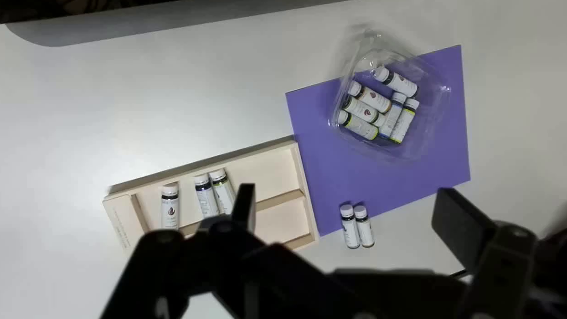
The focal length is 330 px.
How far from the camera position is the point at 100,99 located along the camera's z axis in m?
0.443

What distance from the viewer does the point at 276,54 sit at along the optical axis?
49.5 cm

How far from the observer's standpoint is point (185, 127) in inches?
18.97

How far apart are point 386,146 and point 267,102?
0.227 m

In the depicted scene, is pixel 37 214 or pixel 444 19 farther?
pixel 444 19

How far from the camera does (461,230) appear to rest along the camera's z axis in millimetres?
135

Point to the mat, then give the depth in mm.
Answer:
(346, 176), 578 mm

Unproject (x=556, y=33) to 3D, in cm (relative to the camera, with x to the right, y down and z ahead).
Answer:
(51.9, -24.0, 63.6)

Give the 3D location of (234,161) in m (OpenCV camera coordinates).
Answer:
(-0.073, 0.003, 0.501)

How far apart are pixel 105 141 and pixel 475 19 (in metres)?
0.627

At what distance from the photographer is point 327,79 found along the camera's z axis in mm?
526

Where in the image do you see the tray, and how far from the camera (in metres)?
[270, 174], 0.537 metres

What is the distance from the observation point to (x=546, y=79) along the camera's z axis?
2.151 ft

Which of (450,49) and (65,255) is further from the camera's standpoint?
(450,49)

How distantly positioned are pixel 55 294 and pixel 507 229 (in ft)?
1.894

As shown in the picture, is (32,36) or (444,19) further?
(444,19)

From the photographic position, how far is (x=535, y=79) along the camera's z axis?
2.125ft

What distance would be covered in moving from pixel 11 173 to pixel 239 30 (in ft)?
1.163

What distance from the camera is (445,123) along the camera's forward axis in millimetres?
612
